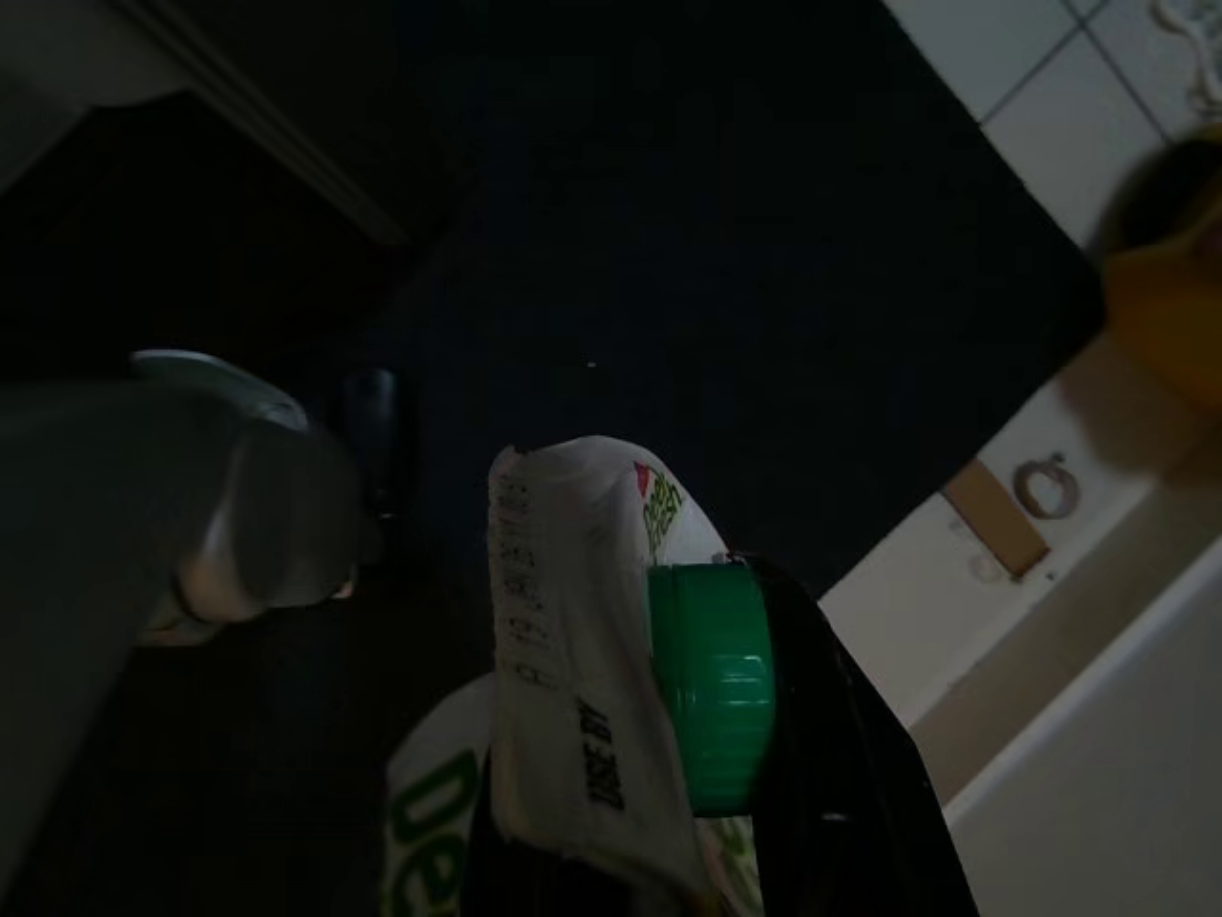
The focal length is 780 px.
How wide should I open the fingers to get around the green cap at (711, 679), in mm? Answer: Roughly 11 millimetres.
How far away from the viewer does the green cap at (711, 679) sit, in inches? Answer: Roughly 2.8 inches.
